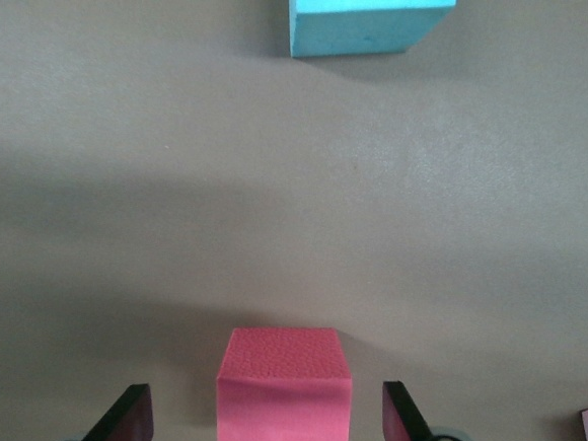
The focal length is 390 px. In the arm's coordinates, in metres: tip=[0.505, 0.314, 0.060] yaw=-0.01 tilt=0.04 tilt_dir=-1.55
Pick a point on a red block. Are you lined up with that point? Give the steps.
Red block: at (284, 407)
Where the gripper would land: (268, 386)
Gap right in the image ≈ 0.006 m
Gap up in the image ≈ -0.009 m
Image right, in the arm's axes = (cos(yaw), sin(yaw)) = (cos(-0.01), sin(-0.01)) = (1.000, -0.010)
Image up, in the arm's axes = (-sin(yaw), cos(yaw)) = (0.010, 1.000)
Move = gap right × image right + gap up × image up = 0.006 × (1.000, -0.010) + (-0.009) × (0.010, 1.000) = (0.006, -0.009) m
Goal = tip + move = (0.505, 0.314) + (0.006, -0.009) = (0.511, 0.305) m
Length of the move = √(0.006² + (-0.009)²) = 0.011 m
Lined up (within 0.02 m)? 0.011 < 0.02, so yes
